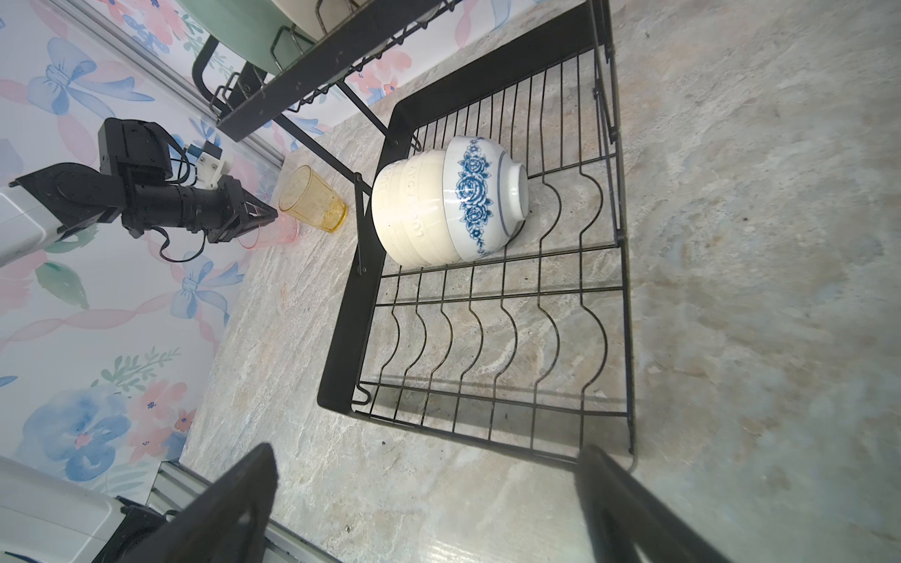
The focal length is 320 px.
**need to line the fingers up with the blue-patterned white bowl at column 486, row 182, which way, left or right? Reply in plain English.**
Measured against the claw, the blue-patterned white bowl lies right.

**Depth of the blue-patterned white bowl from the viewer in cm? Reply in plain English.**
Along the camera's viewing axis, the blue-patterned white bowl is 26.6cm out.

**I'm the arm. In my wrist camera, how far is the blue-patterned white bowl above or below where I'm pointing in cm? Reply in plain English.**
In the wrist view, the vertical jog that puts the tool tip in line with the blue-patterned white bowl is 3.8cm up.

